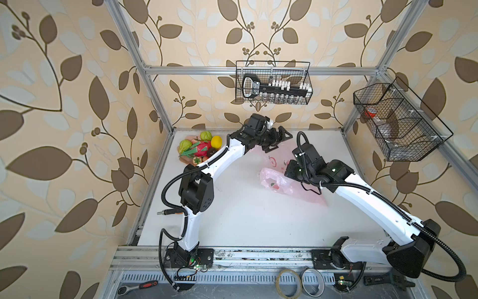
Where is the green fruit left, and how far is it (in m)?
(184, 144), 1.039 m
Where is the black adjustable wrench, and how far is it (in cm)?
(396, 279), 70.1 cm
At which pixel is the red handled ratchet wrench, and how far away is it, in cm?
(122, 290), 68.3 cm
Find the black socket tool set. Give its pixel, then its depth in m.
(277, 90), 0.845 m
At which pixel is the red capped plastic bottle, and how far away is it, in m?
(371, 113), 0.820 m
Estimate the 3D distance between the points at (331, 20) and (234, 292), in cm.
116.0
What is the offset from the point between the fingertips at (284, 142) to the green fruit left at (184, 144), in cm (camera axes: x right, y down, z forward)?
-52.4, 0.6, 20.3
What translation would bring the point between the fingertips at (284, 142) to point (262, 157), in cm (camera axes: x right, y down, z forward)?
-9.0, 8.0, 15.7
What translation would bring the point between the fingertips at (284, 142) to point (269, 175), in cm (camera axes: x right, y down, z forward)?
-8.6, 13.0, -13.7
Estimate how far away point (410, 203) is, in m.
0.776
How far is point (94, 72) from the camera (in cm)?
66.2
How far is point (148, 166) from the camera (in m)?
1.014
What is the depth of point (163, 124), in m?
1.207
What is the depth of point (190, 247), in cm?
63.7
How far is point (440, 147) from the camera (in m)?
0.620
